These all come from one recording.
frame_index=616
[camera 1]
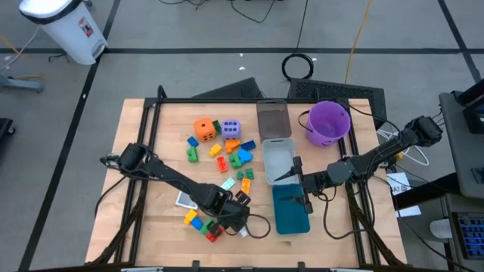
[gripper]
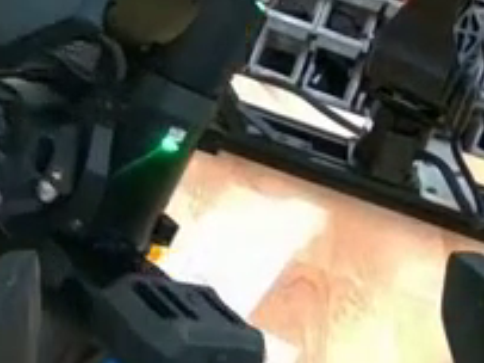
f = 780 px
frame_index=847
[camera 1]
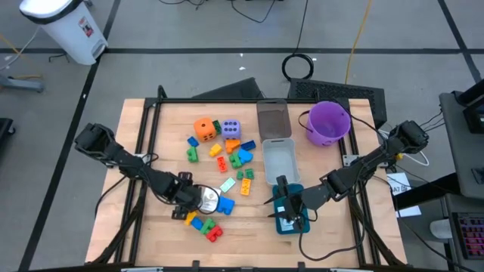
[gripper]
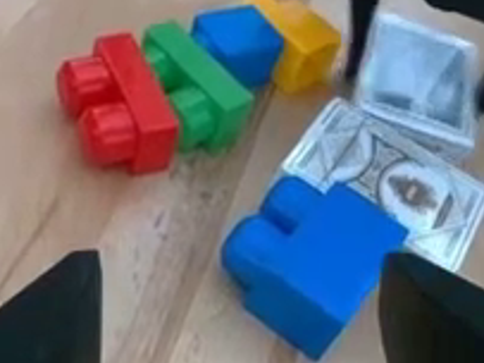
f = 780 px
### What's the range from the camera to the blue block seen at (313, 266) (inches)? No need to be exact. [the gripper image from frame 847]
12

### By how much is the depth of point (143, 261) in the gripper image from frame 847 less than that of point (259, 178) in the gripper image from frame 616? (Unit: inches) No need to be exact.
13

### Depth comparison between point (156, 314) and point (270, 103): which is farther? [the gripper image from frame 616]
point (270, 103)

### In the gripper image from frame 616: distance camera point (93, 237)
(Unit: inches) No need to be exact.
11

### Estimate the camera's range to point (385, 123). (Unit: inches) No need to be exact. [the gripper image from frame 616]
26

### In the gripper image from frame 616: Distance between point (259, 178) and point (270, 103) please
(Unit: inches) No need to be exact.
5

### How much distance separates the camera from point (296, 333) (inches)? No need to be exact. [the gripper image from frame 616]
19

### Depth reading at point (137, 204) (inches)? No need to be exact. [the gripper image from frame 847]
14

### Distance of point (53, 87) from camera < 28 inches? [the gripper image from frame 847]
Yes.

